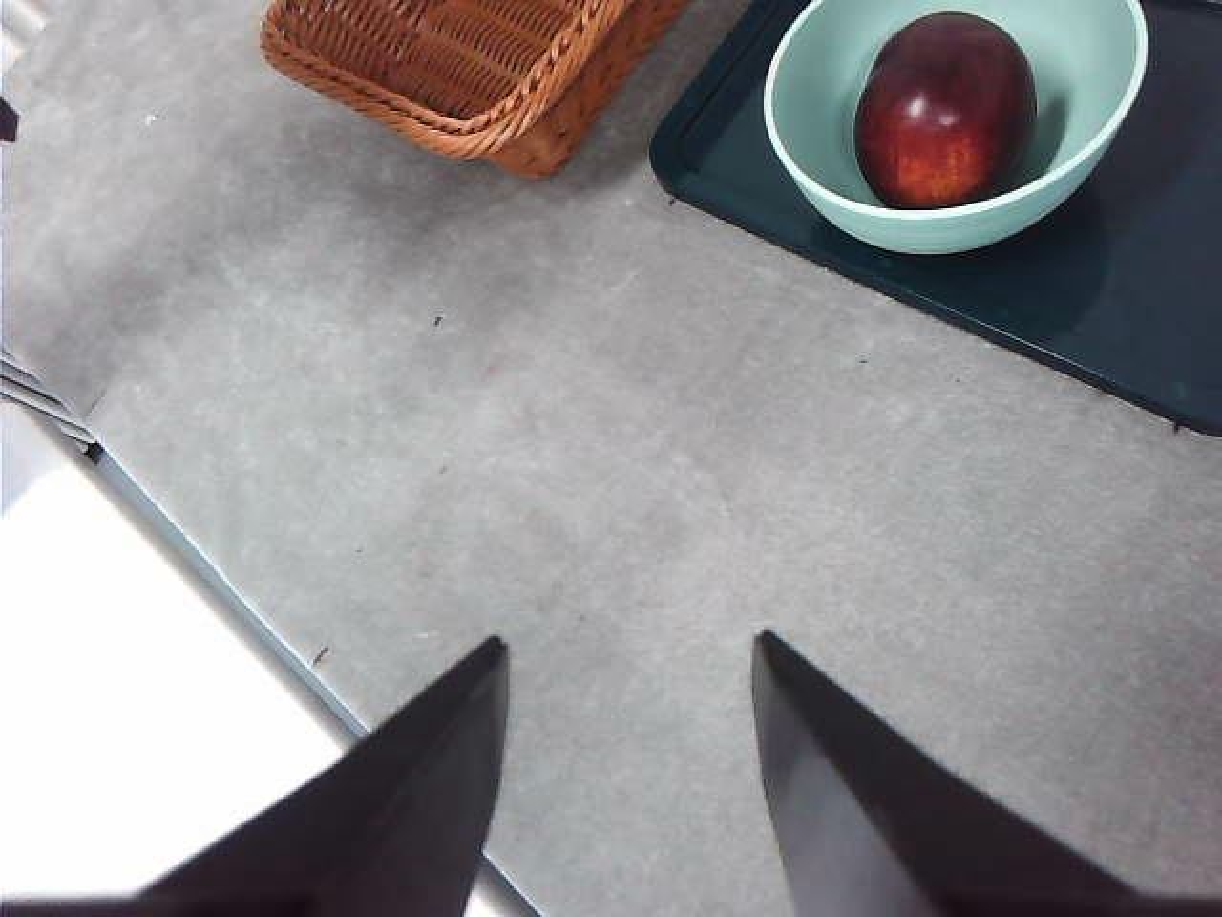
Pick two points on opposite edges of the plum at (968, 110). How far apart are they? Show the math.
Real size ≈ 5.8 cm
Opposite edges: (856, 110), (1033, 110)
Apparent size = 1033 - 856 = 177 px
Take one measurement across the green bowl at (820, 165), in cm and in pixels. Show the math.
Real size ≈ 10.9 cm
Opposite edges: (766, 127), (1119, 127)
Apparent size = 1119 - 766 = 353 px
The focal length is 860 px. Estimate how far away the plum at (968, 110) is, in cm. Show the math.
Distance = focal length * real size / apparent size = 860 * 5.8 / 177 = 28.2 cm
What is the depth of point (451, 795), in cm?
9.4
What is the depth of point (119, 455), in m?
0.452
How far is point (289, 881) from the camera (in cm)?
6.8
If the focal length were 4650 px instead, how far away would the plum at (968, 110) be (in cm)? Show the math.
Distance = focal length * real size / apparent size = 4650 * 5.8 / 177 = 152.4 cm
